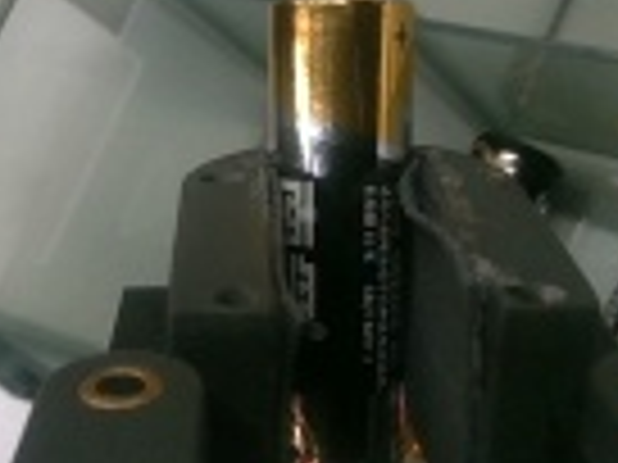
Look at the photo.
Operator: Along the camera's depth axis, how much farther is point (11, 15) than point (143, 410)?
Robot: 12.3 cm
Operator: How much deeper does point (456, 120) sit in the image than point (343, 410)?
Robot: 5.7 cm
Operator: What's the camera depth reading for point (2, 220)?
Robot: 20.6 cm
Operator: How far is point (565, 11) from where the picture was taken?
Robot: 16.5 cm
Operator: How far away does point (461, 320) sit from the point where this was shot?
Robot: 7.9 cm
Operator: I'm wondering how far point (143, 410) is from point (11, 15).
Robot: 14.3 cm
